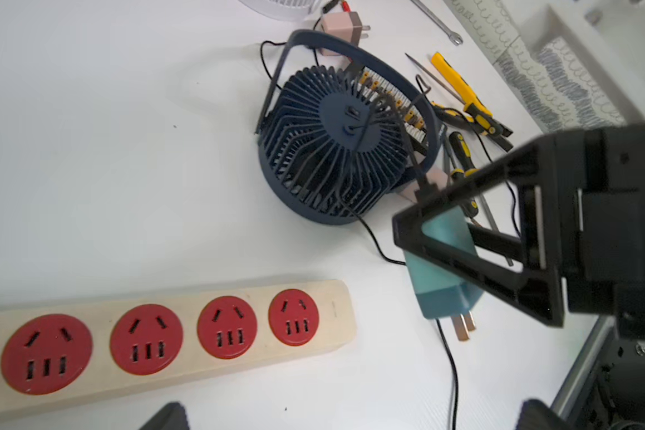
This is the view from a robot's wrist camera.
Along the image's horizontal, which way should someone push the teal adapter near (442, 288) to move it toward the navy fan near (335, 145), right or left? left
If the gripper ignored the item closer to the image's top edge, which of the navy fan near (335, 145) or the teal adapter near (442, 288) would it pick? the teal adapter
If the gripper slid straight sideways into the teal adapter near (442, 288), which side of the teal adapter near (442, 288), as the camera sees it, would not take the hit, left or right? right
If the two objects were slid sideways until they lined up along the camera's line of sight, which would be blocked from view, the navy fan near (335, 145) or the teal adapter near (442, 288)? the navy fan
